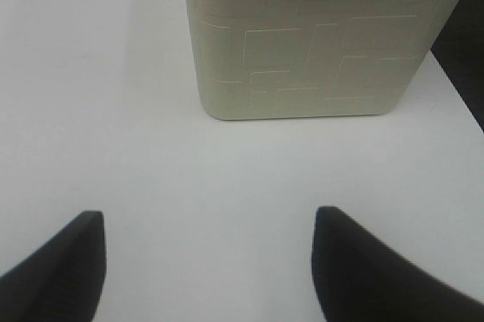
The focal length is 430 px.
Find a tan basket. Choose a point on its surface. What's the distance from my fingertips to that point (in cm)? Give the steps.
Where the fingertips would meet: at (206, 240), depth ≈ 12.0 cm
Tan basket: at (320, 47), depth ≈ 38.3 cm
Ahead = object depth − fingertip depth = 38.3 − 12.0 = 26.3 cm
Right of the fingertips ≈ 10.0 cm
Down from the fingertips ≈ -10.2 cm
Straight-line distance = √(ahead² + right² + down²) = √(26.3² + 10.0² + (-10.2)²) = 29.9 cm
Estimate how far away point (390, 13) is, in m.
0.357
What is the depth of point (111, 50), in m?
0.553
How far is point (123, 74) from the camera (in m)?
0.524
